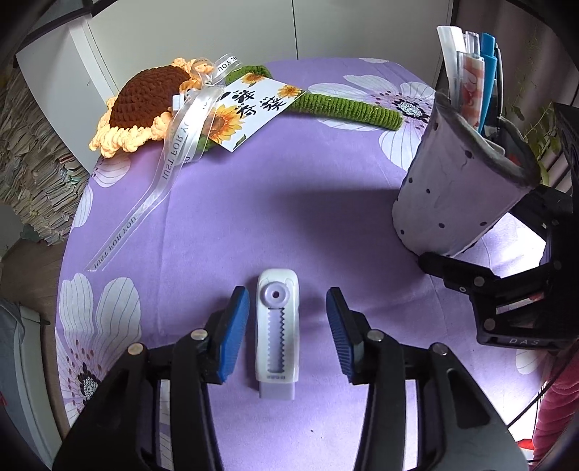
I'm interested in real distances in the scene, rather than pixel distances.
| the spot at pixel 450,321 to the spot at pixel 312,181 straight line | 15.6 centimeters |
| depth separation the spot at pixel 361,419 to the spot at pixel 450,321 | 2.1 centimeters |
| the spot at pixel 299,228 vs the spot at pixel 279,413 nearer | the spot at pixel 279,413 |
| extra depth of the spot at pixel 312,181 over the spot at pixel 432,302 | 5.5 centimeters |
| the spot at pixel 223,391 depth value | 11.3 centimeters |
